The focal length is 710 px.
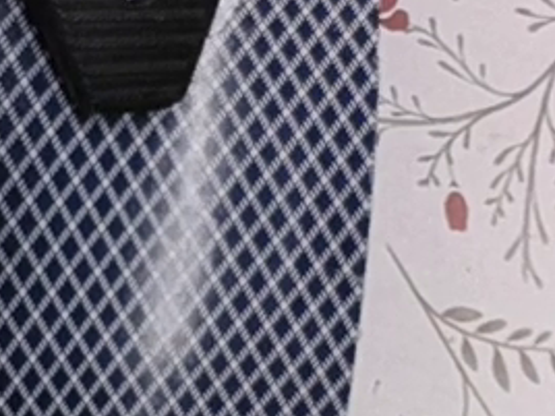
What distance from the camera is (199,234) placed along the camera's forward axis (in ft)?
0.31

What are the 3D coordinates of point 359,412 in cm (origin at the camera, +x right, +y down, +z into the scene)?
(1.7, 3.9, 13.3)

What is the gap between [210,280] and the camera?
9.6 centimetres

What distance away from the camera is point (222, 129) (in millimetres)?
96

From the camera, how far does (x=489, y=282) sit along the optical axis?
144mm

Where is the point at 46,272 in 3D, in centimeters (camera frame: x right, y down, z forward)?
(-3.0, 0.9, 8.9)

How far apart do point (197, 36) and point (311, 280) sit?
3.8cm

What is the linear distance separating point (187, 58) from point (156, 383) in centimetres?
4.5

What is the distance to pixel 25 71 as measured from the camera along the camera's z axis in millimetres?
86

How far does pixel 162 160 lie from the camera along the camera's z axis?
9.3cm

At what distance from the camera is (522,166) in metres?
0.15

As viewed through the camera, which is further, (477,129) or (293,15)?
(477,129)

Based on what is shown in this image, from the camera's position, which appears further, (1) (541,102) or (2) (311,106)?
(1) (541,102)

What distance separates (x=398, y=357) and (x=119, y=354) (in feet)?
0.21

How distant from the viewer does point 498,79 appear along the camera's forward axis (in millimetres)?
157

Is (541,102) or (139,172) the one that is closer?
(139,172)

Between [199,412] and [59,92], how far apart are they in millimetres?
49

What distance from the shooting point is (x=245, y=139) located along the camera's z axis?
0.10 meters

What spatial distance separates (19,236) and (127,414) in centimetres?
2.9

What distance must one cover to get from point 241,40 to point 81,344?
1.87 inches

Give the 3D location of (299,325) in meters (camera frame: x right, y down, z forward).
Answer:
(0.003, 0.017, 0.101)
